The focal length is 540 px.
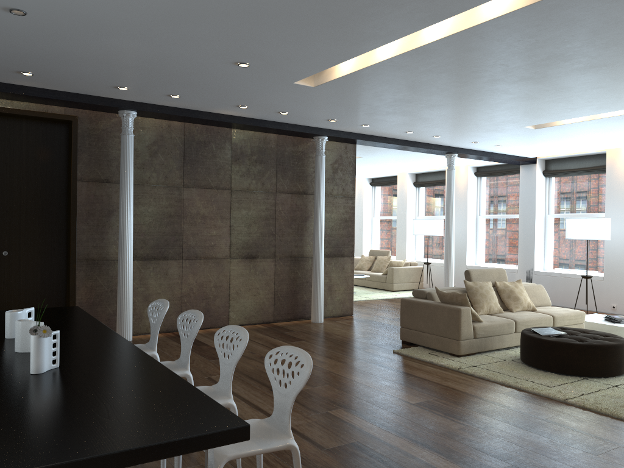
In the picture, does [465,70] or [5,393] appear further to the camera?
[465,70]

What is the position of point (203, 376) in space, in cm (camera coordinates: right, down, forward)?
(-105, 139, 527)

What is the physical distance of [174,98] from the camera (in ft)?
21.3

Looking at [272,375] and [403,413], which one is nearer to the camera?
[272,375]

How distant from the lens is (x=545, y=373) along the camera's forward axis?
18.2 ft

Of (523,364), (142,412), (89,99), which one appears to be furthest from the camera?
(89,99)

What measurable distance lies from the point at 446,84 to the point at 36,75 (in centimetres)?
427

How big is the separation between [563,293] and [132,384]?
33.0 ft

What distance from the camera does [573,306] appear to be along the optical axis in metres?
10.5

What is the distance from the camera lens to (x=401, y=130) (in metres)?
8.32

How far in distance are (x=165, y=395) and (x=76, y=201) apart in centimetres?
512

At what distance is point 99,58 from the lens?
197 inches

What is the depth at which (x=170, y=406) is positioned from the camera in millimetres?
2161

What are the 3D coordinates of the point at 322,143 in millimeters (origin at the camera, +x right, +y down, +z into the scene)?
(166, -1407, 8404)

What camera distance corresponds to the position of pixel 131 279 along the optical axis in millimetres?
6839

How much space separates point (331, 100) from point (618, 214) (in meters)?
6.39

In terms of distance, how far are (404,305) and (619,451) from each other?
3446 millimetres

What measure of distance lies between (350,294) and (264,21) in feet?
19.1

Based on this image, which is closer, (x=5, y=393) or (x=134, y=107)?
(x=5, y=393)

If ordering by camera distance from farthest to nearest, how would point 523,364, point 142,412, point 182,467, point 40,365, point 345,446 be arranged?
1. point 523,364
2. point 345,446
3. point 182,467
4. point 40,365
5. point 142,412

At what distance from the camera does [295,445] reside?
2.57 meters

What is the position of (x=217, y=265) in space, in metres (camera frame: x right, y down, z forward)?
(-1.37, 0.46, 7.79)

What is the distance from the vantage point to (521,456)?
3513 millimetres
